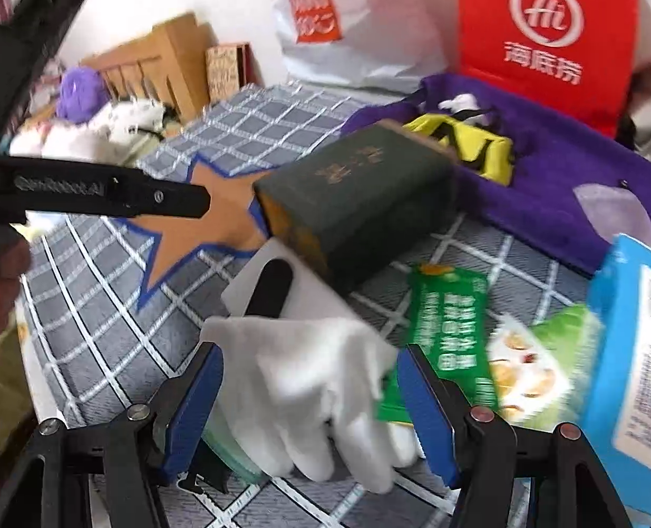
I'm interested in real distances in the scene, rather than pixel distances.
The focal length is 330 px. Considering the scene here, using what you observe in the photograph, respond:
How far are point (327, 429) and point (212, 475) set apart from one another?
0.240 ft

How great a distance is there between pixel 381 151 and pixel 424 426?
17.0cm

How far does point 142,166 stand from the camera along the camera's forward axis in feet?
1.122

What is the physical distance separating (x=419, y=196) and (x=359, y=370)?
0.110m

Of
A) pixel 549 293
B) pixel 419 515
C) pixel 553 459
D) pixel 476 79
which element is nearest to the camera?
pixel 553 459

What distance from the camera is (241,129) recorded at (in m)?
0.372

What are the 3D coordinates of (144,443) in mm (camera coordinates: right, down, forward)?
(-43, 44, 61)

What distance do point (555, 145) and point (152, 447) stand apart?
422 millimetres

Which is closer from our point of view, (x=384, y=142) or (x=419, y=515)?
(x=419, y=515)

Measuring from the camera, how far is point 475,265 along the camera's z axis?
8.34 inches

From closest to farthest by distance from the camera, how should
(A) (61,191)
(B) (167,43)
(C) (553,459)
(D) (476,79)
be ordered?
(C) (553,459) < (A) (61,191) < (D) (476,79) < (B) (167,43)

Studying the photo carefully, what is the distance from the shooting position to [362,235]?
17.6 centimetres

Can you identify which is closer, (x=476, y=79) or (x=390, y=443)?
(x=390, y=443)

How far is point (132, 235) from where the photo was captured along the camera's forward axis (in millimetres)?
273

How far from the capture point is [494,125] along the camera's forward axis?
0.264 metres

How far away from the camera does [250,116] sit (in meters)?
0.388

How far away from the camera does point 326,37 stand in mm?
340

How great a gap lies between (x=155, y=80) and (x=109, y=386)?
1.123m

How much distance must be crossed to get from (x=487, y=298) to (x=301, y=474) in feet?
0.511

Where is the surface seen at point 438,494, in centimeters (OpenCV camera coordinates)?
(5.8, 11.6, 12.6)

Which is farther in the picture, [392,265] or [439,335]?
[392,265]

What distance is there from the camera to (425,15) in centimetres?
31.1

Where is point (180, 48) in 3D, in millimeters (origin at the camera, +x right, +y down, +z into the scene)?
(-384, -584, 669)
